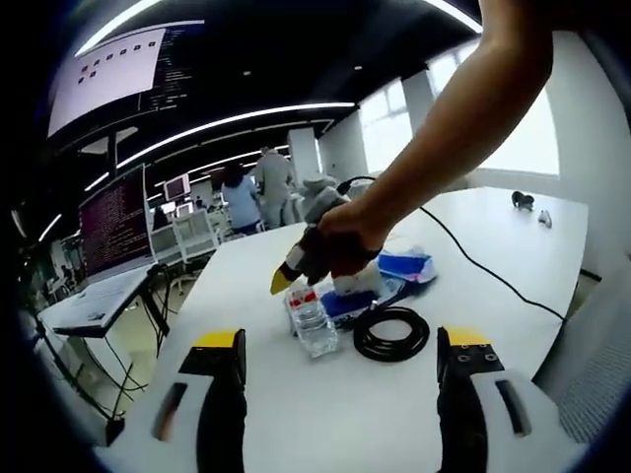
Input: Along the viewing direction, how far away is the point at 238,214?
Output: Around 2.498 metres.
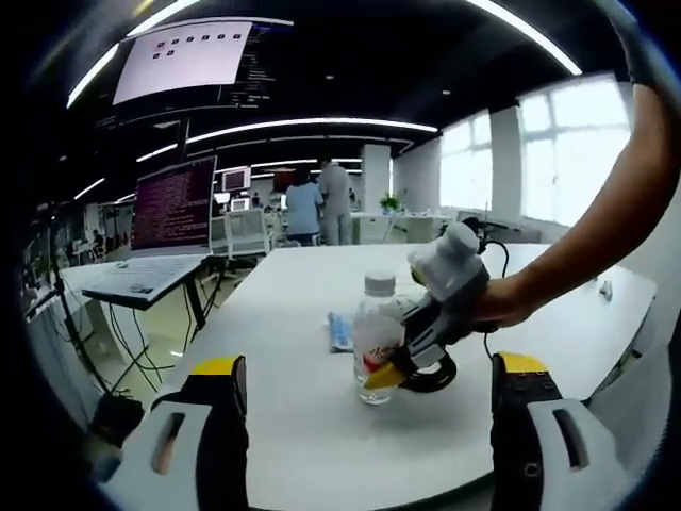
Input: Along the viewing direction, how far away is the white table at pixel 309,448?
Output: Around 0.186 metres.
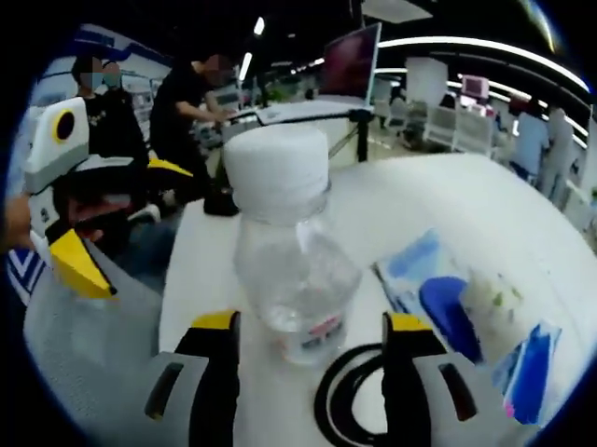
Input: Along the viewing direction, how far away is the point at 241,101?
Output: Around 3.616 metres.
